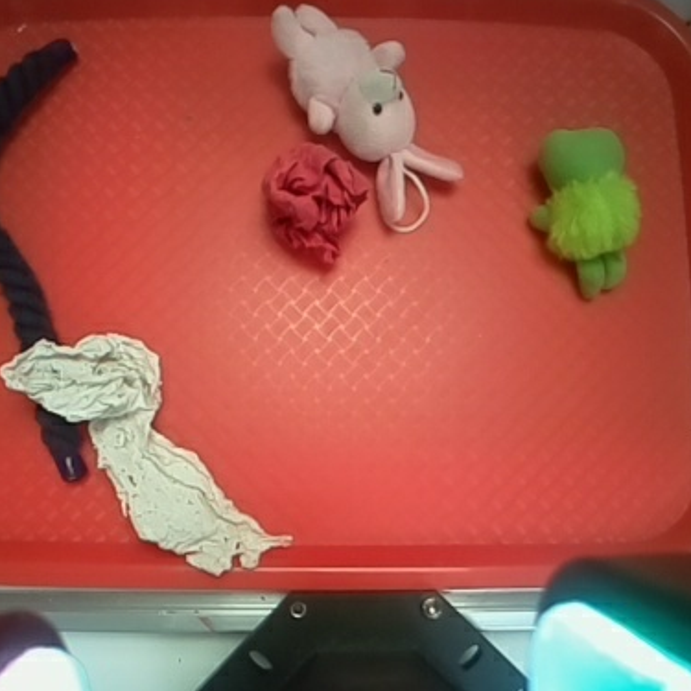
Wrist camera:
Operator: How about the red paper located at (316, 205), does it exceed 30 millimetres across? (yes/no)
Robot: Yes
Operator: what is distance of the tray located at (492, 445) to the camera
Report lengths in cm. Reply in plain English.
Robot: The depth of the tray located at (492, 445) is 28.8 centimetres.
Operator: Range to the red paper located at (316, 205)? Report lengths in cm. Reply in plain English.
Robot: The distance from the camera to the red paper located at (316, 205) is 25.6 centimetres.
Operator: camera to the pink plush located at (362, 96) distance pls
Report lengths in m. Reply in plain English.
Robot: In this image, the depth of the pink plush located at (362, 96) is roughly 0.266 metres.
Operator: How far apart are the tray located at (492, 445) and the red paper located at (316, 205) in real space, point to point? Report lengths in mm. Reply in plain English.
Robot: Taking depth into account, the tray located at (492, 445) and the red paper located at (316, 205) are 136 millimetres apart.
